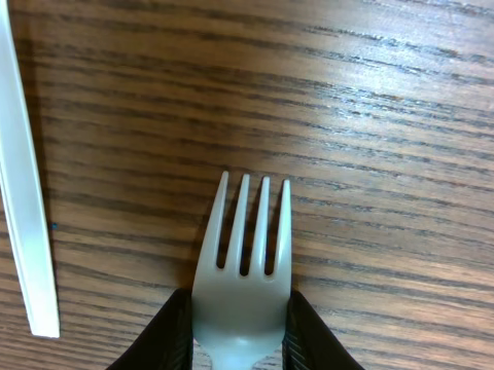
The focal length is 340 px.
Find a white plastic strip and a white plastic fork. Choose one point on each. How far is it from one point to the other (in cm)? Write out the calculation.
White plastic strip: at (3, 82), depth ~ 8.3 cm
White plastic fork: at (238, 302), depth ~ 8.8 cm
Gap in the image plane ~ 8.2 cm
Depth gap = 8.8 - 8.3 = 0.5 cm
Total distance = sqrt(gap in the image plane**2 + depth gap**2) = sqrt(8.2**2 + 0.5**2) = 8.2 cm
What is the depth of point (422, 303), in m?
0.094
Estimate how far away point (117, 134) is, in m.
0.086
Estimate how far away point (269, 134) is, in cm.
8.3
